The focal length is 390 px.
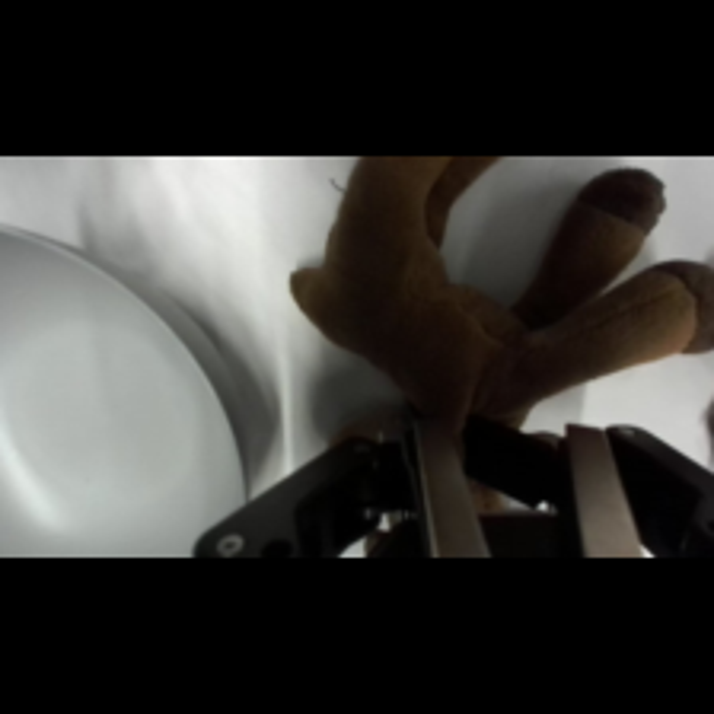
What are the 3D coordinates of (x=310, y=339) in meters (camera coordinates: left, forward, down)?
(0.021, 0.168, -0.010)

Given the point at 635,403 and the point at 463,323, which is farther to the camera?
the point at 635,403

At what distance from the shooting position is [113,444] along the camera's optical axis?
17.8 centimetres

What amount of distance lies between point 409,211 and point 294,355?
0.253 feet

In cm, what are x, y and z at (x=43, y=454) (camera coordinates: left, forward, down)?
(14.6, 17.9, 4.3)

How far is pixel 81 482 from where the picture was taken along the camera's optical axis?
18.2 centimetres

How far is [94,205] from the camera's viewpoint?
0.518 ft

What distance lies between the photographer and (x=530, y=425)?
175 millimetres

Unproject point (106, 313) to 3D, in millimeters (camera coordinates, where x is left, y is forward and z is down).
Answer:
(105, 160, -20)

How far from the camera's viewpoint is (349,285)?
0.136 m

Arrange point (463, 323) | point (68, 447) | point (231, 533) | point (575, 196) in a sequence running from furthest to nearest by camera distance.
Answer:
point (68, 447) > point (575, 196) > point (463, 323) > point (231, 533)

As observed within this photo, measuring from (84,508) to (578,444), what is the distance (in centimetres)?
21.2

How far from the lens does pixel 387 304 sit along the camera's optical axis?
0.135 m

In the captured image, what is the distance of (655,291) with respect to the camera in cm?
12.0

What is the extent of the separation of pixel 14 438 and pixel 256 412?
0.112m

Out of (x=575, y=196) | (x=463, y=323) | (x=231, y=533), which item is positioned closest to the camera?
(x=231, y=533)

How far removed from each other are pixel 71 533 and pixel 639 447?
0.236m

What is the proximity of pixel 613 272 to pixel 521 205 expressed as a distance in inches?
1.71

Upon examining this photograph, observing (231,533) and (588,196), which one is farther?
(588,196)

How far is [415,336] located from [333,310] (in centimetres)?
3.1

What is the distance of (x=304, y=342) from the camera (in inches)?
6.64

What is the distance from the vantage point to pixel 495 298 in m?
0.163

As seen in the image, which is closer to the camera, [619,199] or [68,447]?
[619,199]
